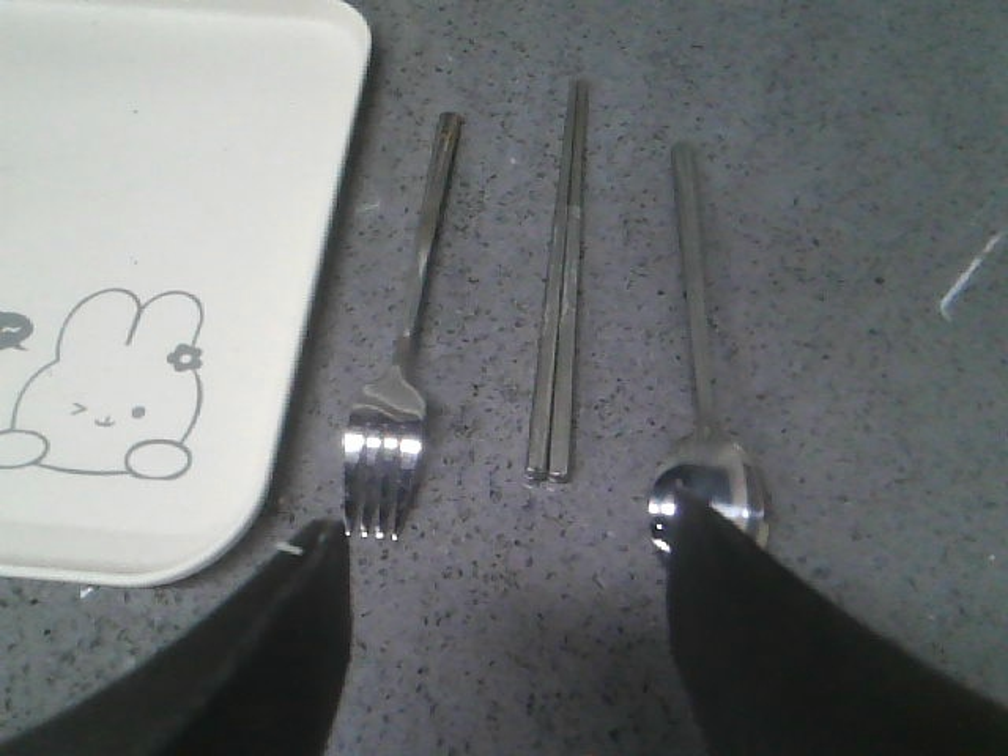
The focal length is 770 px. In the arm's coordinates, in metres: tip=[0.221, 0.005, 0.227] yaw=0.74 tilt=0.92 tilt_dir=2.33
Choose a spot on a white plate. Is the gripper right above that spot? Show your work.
White plate: at (177, 129)
Spot straight below the gripper: (527, 701)
Offset right in the image ≈ -0.140 m
Offset up in the image ≈ 0.222 m
Image right, in the arm's axes = (cos(yaw), sin(yaw)) = (cos(0.74), sin(0.74)) = (0.738, 0.674)
Image up, in the arm's axes = (-sin(yaw), cos(yaw)) = (-0.674, 0.738)
Move = offset right × image right + offset up × image up = -0.140 × (0.738, 0.674) + 0.222 × (-0.674, 0.738) = (-0.253, 0.069) m
Goal = tip + move = (0.221, 0.005) + (-0.253, 0.069) = (-0.032, 0.074) m
Length of the move = √((-0.253)² + 0.069²) = 0.262 m
Lined up (within 0.02 m)? 0.262 ≥ 0.02, so no
